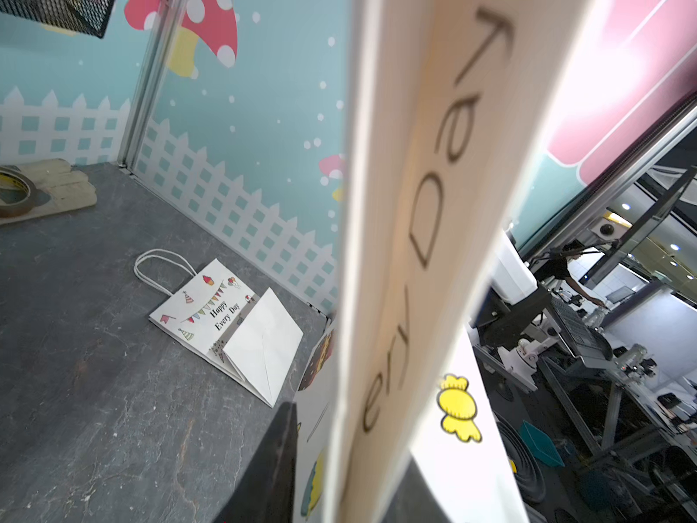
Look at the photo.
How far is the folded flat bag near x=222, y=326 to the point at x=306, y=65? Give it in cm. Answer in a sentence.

Measured point to point, the folded flat bag near x=222, y=326 and the point at x=306, y=65 are 57.0 centimeters apart.

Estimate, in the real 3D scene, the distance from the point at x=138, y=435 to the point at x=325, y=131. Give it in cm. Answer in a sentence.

From the point at x=138, y=435 to the point at x=325, y=131 it is 65.1 centimeters.

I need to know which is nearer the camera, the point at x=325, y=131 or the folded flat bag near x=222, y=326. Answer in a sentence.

In the comparison between the point at x=325, y=131 and the folded flat bag near x=222, y=326, the closer to the camera is the folded flat bag near x=222, y=326.

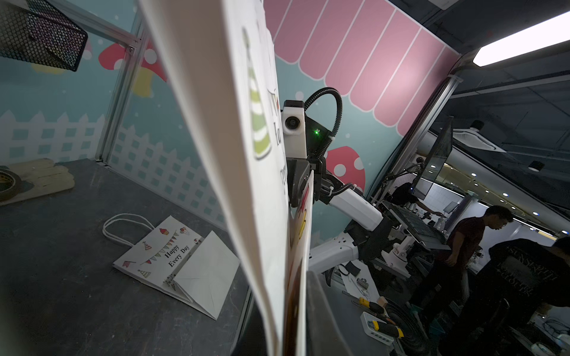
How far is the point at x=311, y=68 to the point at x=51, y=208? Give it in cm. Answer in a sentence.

Measured point to point, the point at x=311, y=68 and the point at x=51, y=208 are 82.3 centimeters apart.

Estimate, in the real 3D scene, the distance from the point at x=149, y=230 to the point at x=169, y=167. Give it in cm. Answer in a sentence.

From the point at x=149, y=230 to the point at x=169, y=167 it is 28.6 centimeters.

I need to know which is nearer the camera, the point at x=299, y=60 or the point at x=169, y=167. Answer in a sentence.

In the comparison between the point at x=299, y=60 and the point at x=169, y=167, the closer to the camera is the point at x=299, y=60.

